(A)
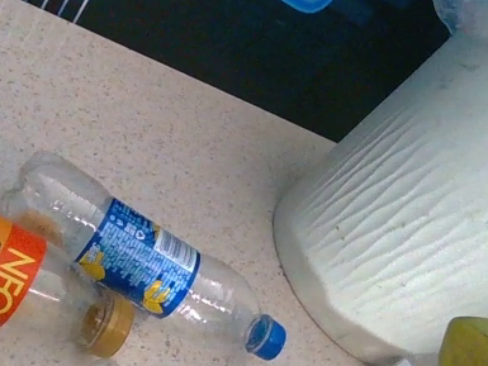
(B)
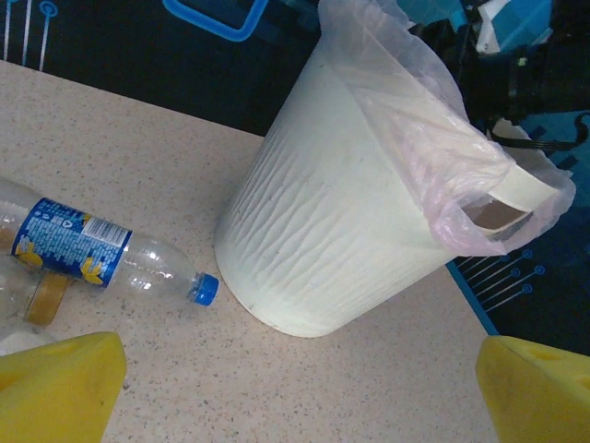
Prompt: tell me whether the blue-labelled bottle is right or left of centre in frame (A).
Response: Left

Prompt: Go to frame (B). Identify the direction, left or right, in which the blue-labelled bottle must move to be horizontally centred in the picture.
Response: Right

